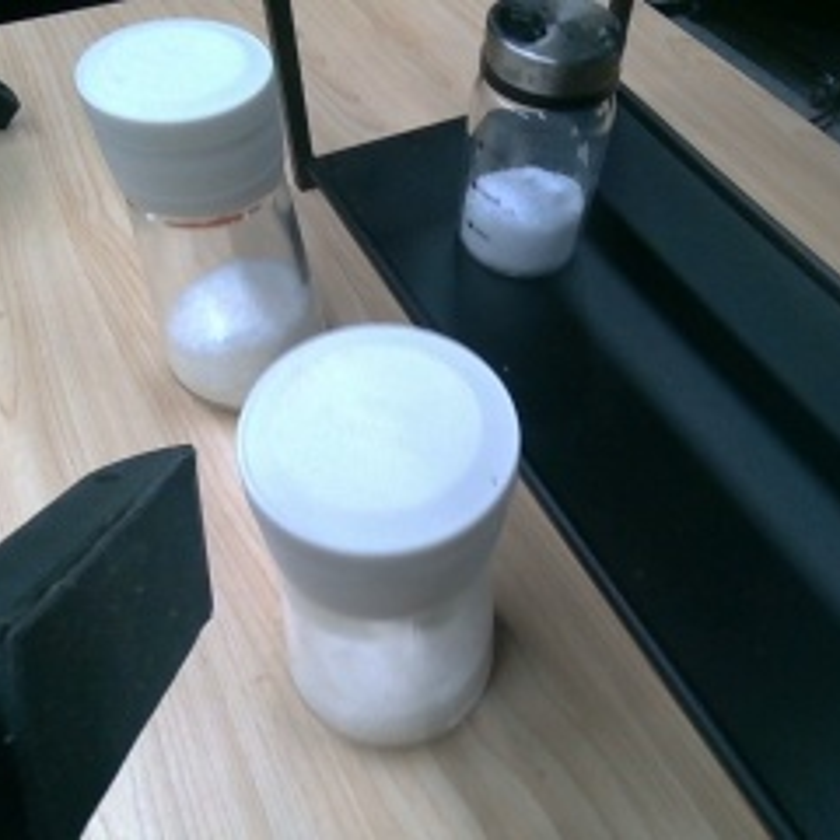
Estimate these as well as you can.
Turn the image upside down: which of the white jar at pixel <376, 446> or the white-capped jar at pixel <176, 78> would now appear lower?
The white-capped jar
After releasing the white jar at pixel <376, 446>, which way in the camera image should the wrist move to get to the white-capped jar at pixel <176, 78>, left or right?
Left
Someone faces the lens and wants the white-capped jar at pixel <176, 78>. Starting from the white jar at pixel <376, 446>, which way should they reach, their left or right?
Right
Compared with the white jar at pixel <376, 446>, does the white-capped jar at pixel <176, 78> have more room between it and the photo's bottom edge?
Yes
